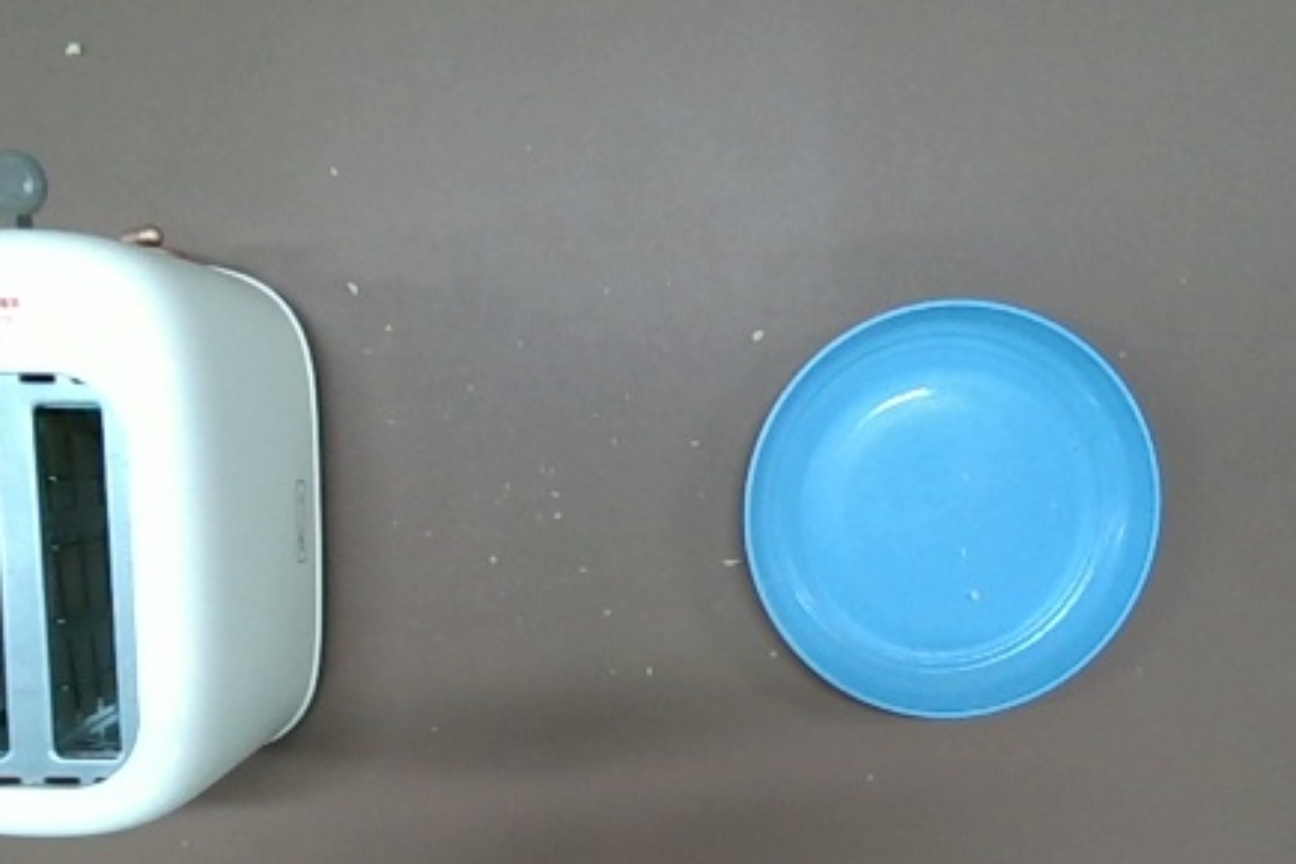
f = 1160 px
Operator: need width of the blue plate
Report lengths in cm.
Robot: It's about 19.7 cm across.
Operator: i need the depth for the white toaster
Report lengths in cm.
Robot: It's roughly 43.2 cm from the lens.
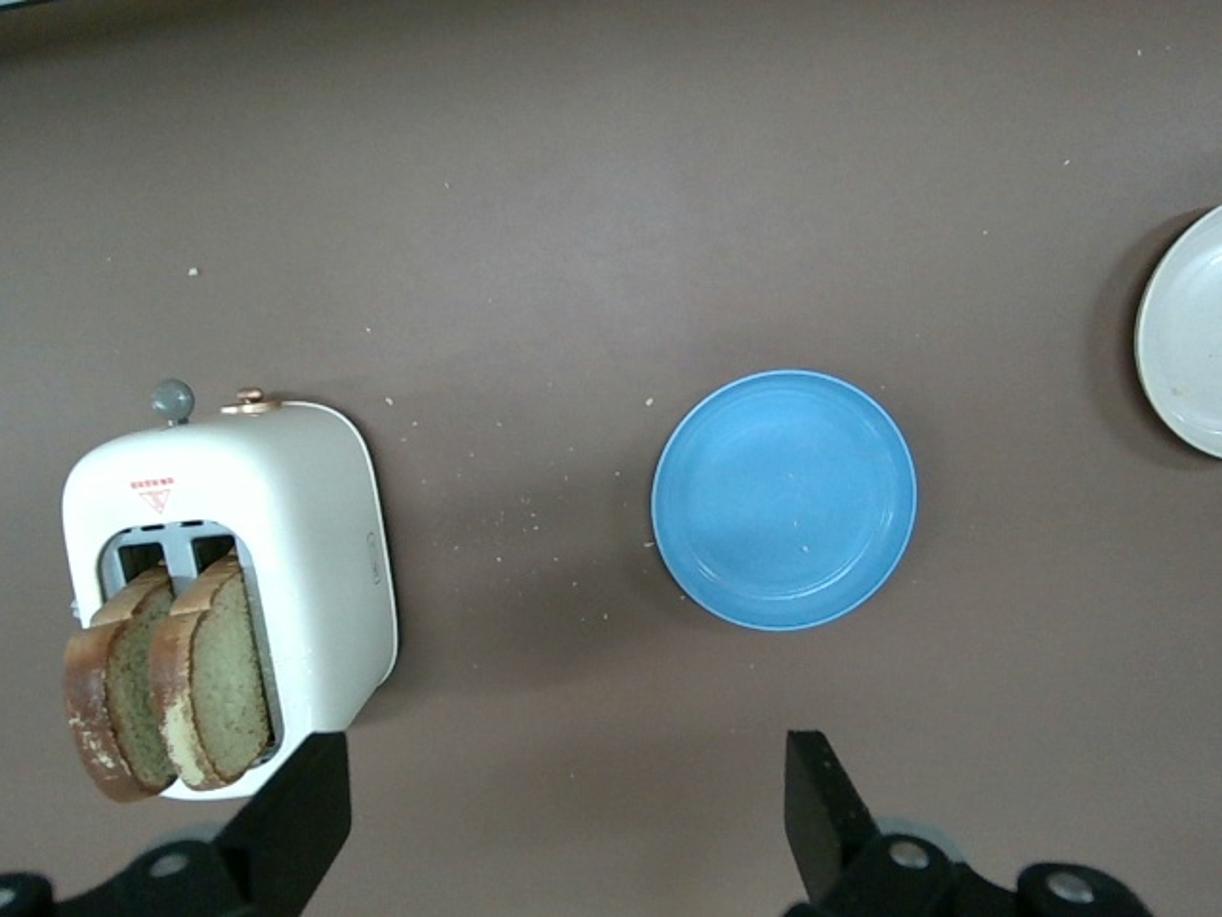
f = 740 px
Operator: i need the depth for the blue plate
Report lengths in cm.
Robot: It's roughly 56.5 cm from the lens.
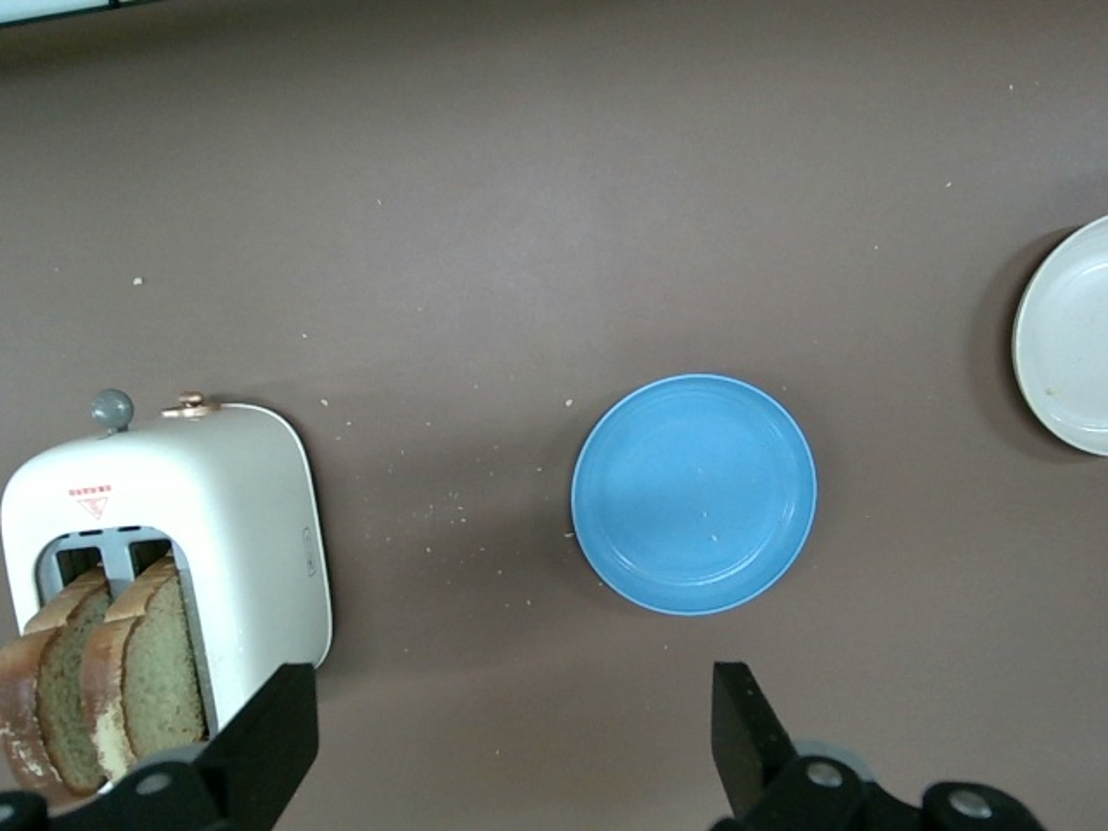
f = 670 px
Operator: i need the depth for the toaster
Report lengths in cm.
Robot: It's roughly 38.9 cm from the lens.
